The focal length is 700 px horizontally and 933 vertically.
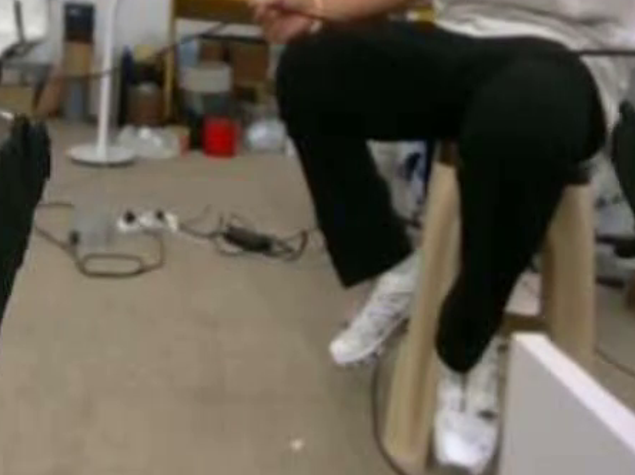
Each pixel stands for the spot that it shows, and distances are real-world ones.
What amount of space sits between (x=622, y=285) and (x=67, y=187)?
2.17 metres

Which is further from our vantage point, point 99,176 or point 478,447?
point 99,176

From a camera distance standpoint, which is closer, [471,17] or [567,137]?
[567,137]

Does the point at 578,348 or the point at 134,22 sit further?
the point at 134,22

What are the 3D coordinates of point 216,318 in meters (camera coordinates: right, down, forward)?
(-0.268, 0.156, 1.858)

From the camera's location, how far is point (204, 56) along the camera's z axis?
15.279 feet

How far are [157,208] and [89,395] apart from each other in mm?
1358

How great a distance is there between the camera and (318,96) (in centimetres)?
136.5

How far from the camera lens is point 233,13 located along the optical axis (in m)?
4.39

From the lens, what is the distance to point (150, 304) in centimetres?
190.9

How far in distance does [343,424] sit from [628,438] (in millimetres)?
991

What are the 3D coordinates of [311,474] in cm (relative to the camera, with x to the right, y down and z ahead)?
(-1.1, 31.5, 129.1)

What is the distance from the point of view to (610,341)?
2021 millimetres

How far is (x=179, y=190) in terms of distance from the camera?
10.073 ft

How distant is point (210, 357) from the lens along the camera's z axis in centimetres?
166.8

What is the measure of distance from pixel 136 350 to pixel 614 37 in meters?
1.14

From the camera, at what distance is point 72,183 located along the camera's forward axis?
9.757 ft

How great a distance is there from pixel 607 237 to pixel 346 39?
1391 millimetres

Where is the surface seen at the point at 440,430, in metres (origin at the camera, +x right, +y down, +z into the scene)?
(0.204, 0.236, 1.199)

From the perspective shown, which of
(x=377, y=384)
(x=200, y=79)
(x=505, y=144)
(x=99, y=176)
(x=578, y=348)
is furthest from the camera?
(x=200, y=79)

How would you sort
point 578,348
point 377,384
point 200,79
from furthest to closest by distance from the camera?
point 200,79 > point 377,384 > point 578,348

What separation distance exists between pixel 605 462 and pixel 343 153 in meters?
0.92

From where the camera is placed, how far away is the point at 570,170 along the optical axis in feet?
3.31
